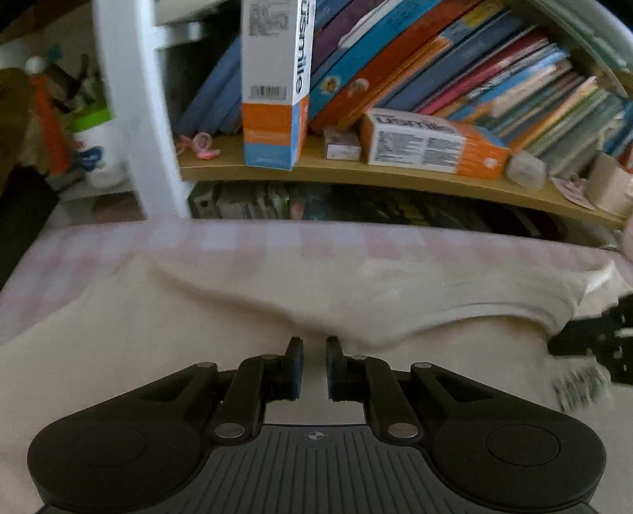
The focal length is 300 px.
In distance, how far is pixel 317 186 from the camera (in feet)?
1.217

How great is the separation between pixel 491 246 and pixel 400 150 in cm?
13.2

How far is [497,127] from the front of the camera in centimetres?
30.1

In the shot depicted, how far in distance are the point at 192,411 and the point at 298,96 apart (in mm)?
252

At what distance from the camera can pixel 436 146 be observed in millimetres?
272

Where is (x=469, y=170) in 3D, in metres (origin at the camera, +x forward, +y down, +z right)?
(0.290, -0.116, 0.172)

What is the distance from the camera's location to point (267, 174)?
27.4 centimetres

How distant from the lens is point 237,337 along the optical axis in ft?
0.602

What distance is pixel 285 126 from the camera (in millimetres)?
238

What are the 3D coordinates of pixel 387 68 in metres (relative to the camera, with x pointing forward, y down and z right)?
(0.257, -0.218, 0.075)

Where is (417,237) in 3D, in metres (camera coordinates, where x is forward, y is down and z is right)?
(0.255, -0.031, 0.090)

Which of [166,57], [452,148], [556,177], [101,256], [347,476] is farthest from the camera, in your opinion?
[556,177]

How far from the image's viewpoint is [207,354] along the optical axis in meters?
0.174

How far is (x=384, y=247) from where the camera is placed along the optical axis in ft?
0.800

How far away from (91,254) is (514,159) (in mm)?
489

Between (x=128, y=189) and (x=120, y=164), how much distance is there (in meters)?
0.036

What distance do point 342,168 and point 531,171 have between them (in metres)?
0.252

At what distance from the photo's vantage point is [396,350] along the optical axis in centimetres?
17.2

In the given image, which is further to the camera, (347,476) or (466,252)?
(466,252)

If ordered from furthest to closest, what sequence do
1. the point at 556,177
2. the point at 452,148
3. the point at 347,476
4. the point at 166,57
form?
the point at 556,177 > the point at 452,148 > the point at 166,57 > the point at 347,476

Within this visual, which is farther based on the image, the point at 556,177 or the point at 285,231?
the point at 556,177

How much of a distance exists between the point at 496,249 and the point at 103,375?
34.6 cm
